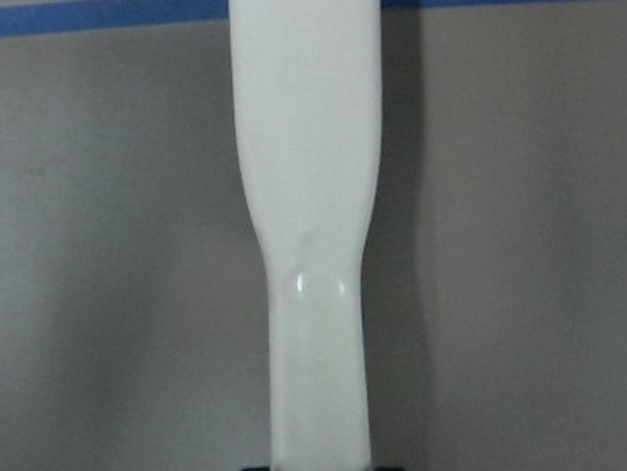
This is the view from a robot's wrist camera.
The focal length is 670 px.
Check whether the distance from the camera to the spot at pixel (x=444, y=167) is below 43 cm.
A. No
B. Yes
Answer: B. Yes
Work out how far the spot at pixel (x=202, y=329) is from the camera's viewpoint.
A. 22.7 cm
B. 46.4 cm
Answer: A. 22.7 cm
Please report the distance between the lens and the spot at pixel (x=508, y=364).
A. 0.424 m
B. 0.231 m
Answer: B. 0.231 m
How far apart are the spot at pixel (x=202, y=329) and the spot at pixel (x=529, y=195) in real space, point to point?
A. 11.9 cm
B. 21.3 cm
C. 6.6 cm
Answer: A. 11.9 cm
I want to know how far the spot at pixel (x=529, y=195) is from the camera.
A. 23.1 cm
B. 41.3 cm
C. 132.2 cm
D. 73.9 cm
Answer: A. 23.1 cm
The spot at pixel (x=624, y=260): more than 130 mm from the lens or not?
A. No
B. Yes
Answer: B. Yes
